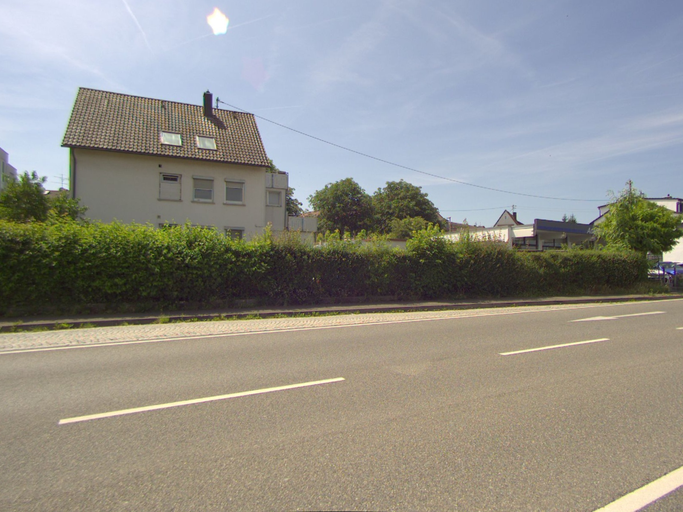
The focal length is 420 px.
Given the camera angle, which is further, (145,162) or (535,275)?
(145,162)

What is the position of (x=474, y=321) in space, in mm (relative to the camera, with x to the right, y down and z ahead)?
(3204, 1507, 10101)

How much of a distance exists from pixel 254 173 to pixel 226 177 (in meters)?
1.78

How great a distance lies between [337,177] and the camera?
5243 cm

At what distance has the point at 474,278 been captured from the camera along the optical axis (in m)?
16.0

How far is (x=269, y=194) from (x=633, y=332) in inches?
992

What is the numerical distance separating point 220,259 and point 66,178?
606 inches

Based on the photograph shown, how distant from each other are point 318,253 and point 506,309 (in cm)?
606

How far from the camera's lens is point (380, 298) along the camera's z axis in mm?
14567

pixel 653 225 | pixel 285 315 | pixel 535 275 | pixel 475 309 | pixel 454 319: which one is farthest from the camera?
pixel 653 225

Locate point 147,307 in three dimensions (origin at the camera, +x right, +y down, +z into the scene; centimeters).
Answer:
(-541, 139, 1167)

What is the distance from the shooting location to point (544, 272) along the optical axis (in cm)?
1735

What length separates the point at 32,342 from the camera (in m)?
7.41

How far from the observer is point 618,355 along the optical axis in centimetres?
659

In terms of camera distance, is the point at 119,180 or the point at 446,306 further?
the point at 119,180

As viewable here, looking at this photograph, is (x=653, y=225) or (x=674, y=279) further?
(x=674, y=279)

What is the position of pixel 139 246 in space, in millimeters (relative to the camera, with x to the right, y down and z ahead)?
(-5645, -245, 11716)

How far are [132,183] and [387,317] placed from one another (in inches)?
756

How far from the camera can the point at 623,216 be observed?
20597 mm

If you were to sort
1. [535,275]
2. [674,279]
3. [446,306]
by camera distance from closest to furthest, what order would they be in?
[446,306]
[535,275]
[674,279]

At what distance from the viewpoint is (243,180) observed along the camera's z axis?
86.2 feet

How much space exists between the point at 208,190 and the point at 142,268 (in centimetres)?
1799

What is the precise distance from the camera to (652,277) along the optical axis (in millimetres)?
20919
